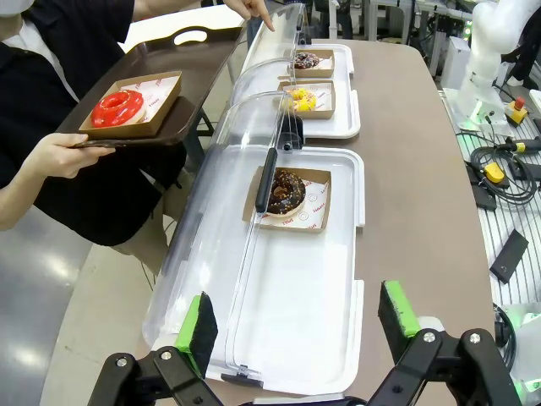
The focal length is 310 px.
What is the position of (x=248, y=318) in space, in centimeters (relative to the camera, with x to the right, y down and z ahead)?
(-3.2, 17.2, 45.4)

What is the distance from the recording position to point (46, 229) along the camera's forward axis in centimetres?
174.9

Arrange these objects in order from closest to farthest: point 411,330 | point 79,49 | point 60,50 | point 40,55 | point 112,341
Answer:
point 411,330
point 40,55
point 60,50
point 79,49
point 112,341

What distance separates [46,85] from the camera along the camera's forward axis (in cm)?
40.8

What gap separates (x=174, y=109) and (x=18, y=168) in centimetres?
31.4

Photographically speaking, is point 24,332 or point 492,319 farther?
point 24,332

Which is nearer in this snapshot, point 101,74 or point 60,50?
point 60,50

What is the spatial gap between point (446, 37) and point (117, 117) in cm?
251.4

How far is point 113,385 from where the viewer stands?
0.252 feet

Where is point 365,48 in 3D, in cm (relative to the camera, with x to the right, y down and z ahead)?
(32.3, -53.3, 90.5)

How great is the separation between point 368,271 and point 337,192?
0.163 metres

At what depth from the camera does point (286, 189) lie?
21.74 inches

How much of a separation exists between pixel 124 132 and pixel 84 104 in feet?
0.477

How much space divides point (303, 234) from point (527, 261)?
605mm

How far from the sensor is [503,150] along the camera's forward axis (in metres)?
0.754

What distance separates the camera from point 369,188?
578mm

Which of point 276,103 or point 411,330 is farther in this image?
point 276,103

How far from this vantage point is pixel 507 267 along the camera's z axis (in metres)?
0.562

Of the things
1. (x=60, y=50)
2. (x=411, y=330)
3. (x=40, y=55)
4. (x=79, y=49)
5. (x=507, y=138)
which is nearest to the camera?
(x=411, y=330)

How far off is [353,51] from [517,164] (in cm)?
64.8

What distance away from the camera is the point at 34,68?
378mm

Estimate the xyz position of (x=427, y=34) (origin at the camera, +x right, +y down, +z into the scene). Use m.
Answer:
(1.357, -1.486, 2.100)

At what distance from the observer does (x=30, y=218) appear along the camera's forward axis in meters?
1.826
